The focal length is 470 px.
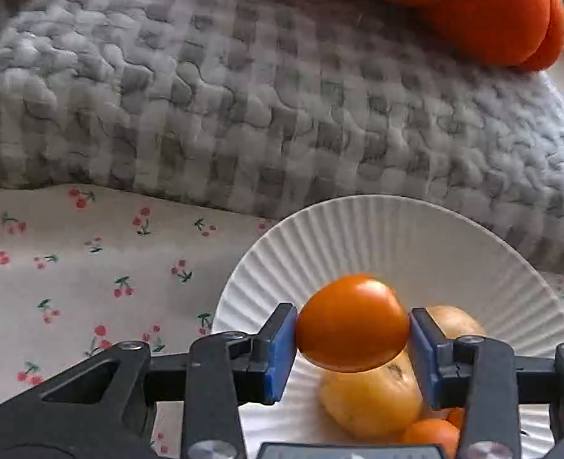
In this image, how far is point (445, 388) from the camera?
0.320 ft

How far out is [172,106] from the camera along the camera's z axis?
0.255 m

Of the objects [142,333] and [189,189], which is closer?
[142,333]

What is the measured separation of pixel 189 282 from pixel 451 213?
0.524 feet

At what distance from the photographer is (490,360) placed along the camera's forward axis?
9.0 cm

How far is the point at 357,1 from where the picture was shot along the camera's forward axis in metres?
0.366

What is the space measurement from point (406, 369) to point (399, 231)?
88 mm

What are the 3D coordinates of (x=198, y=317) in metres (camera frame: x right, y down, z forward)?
(-0.045, 0.046, 0.243)

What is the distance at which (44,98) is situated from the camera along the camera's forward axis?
23.7 cm

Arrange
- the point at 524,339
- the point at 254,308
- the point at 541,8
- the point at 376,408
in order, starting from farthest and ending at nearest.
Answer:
the point at 541,8
the point at 524,339
the point at 254,308
the point at 376,408

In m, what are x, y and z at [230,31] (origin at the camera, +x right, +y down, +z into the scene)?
(-0.037, -0.130, 0.291)

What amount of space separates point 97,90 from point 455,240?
229 mm

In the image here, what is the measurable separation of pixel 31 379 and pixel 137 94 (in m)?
0.162

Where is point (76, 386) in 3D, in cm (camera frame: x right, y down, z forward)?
(-4.1, 3.1, 8.3)

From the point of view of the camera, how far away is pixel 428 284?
0.263m

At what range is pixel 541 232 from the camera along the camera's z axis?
1.015 feet

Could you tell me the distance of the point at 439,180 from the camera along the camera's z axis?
289mm

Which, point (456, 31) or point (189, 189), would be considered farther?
point (456, 31)

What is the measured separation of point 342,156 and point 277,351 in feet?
0.598

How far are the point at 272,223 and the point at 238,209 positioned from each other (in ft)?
0.073

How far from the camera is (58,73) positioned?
0.240 meters

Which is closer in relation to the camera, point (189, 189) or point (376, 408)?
point (376, 408)

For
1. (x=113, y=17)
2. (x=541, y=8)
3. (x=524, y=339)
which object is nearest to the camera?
(x=524, y=339)
